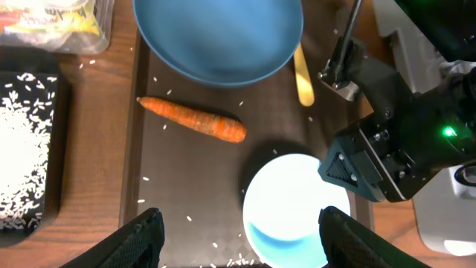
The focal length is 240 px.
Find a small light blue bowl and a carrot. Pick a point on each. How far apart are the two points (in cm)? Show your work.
Small light blue bowl: pixel (227, 41), depth ~ 32.8 cm
Carrot: pixel (220, 126), depth ~ 27.6 cm
Gap in the image plane ~ 11.8 cm
Depth gap = 32.8 - 27.6 = 5.2 cm
Distance = sqrt(gap in the image plane**2 + depth gap**2) = sqrt(11.8**2 + 5.2**2) = 12.9 cm
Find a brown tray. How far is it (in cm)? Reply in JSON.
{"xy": [198, 168], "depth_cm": 28.7}
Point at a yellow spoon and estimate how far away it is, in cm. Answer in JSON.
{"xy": [303, 79], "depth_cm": 33.1}
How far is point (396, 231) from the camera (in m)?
0.326
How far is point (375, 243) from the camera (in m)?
0.065
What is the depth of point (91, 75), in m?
0.287
